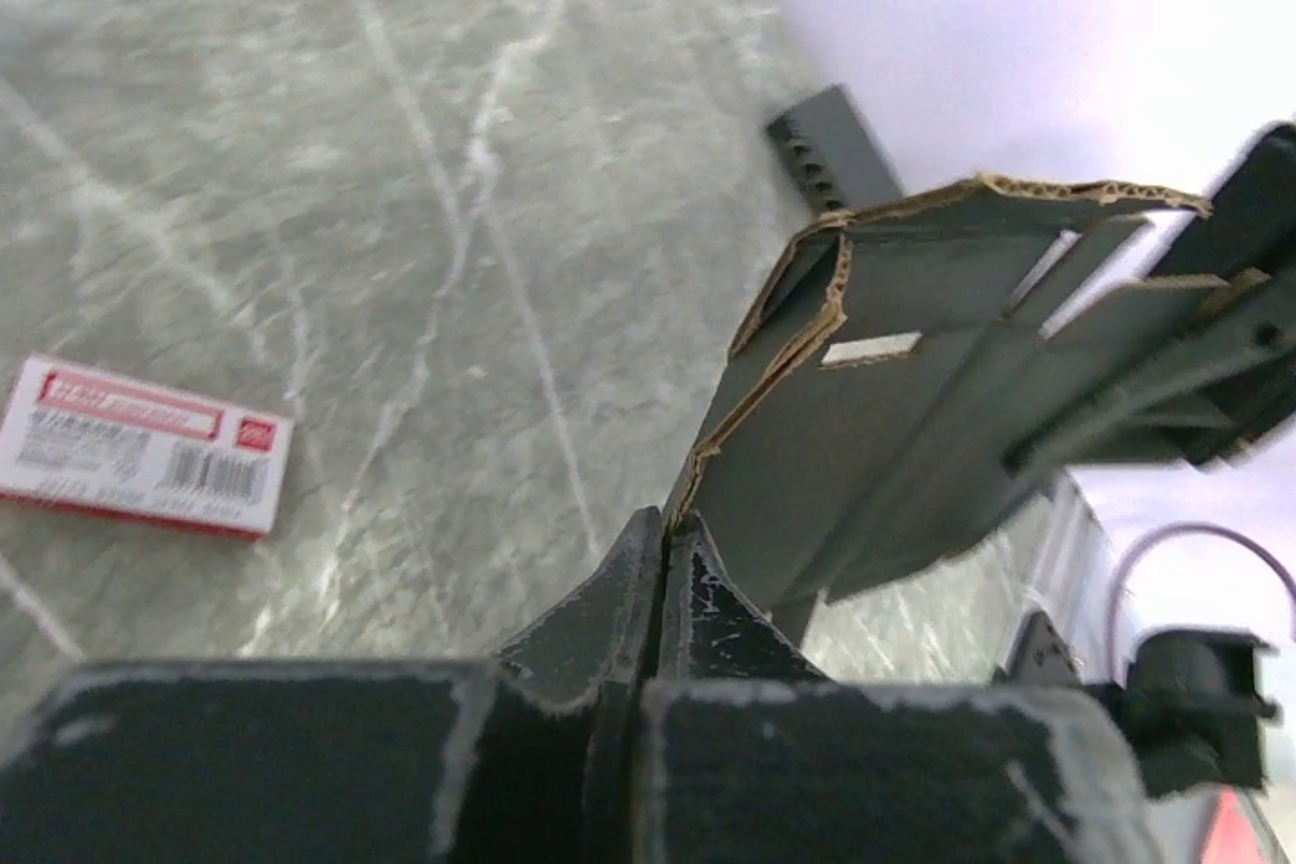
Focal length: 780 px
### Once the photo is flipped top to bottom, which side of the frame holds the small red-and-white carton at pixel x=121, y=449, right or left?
left

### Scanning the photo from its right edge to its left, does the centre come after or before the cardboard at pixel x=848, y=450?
after

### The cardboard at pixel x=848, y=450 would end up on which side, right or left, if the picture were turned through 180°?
left

